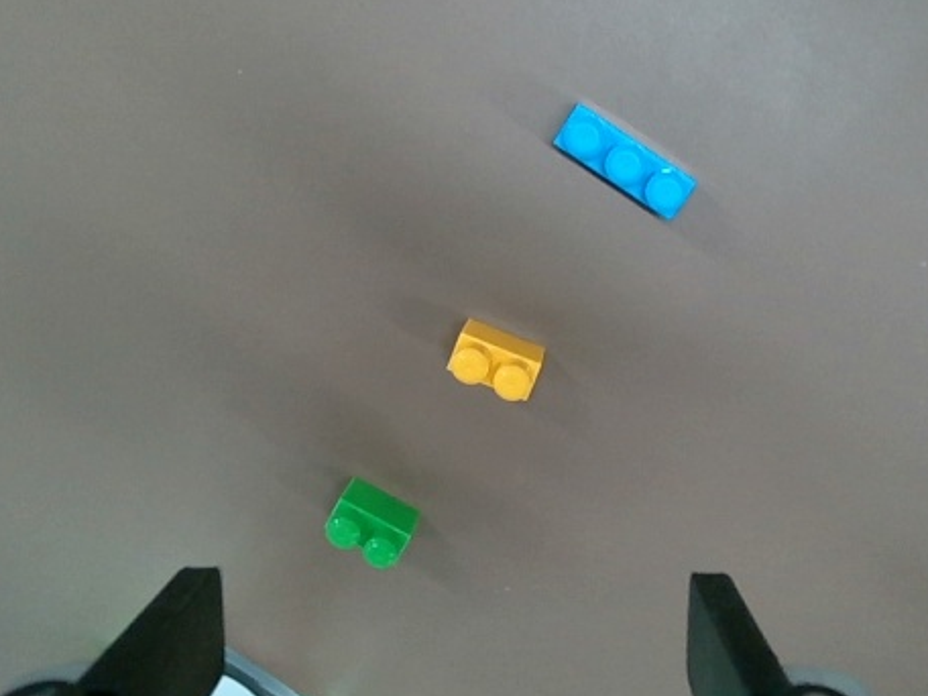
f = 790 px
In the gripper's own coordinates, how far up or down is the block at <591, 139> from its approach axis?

Up 0.128 m.

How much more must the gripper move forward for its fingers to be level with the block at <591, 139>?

0.356 m.

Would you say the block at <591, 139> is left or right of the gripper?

Right.

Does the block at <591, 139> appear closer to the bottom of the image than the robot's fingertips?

No.

